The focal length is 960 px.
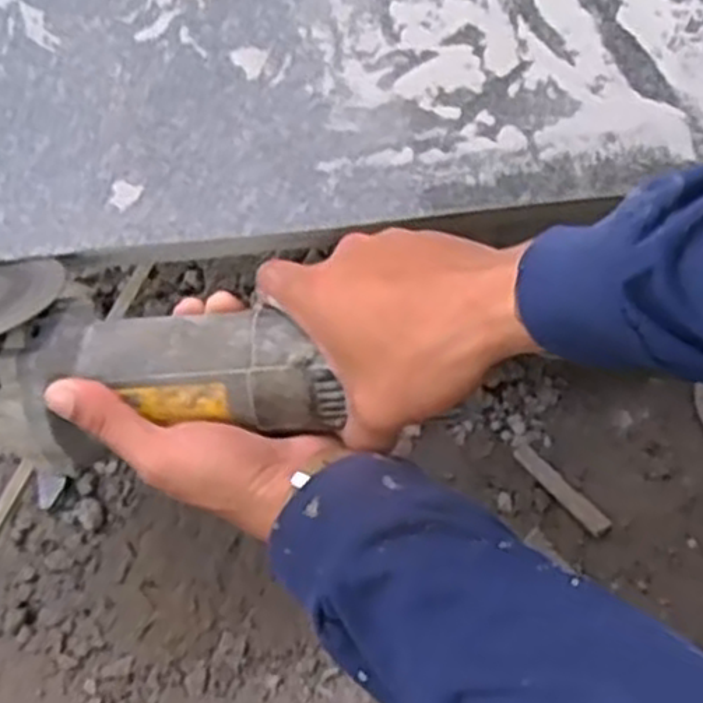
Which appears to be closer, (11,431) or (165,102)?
(11,431)

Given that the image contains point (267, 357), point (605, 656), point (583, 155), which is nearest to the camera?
point (605, 656)

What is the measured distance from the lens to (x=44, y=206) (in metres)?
0.480

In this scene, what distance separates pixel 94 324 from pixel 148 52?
0.500ft

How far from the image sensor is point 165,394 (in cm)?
42.8

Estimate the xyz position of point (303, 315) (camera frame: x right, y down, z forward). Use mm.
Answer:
(-20, -15, 414)

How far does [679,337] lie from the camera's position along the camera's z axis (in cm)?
32.7

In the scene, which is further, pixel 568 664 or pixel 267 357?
pixel 267 357

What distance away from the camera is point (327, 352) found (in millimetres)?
409

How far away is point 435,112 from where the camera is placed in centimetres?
48.8

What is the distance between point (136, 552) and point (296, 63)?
0.326 m

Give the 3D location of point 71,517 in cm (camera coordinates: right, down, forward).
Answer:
(-18.6, 11.1, 64.0)

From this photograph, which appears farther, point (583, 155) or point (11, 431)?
point (583, 155)

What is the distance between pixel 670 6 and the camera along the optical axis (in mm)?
500

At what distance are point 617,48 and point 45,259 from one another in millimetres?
301

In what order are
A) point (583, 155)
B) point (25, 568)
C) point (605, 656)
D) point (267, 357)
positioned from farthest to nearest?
point (25, 568), point (583, 155), point (267, 357), point (605, 656)

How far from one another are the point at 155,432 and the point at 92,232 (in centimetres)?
11.4

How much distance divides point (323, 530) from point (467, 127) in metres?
0.218

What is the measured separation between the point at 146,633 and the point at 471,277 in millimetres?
372

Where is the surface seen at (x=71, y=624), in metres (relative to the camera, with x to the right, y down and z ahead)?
(-0.183, 0.179, 0.622)

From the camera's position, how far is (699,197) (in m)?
0.335

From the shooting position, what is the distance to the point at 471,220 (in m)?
0.474

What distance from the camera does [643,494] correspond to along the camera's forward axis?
2.061 feet
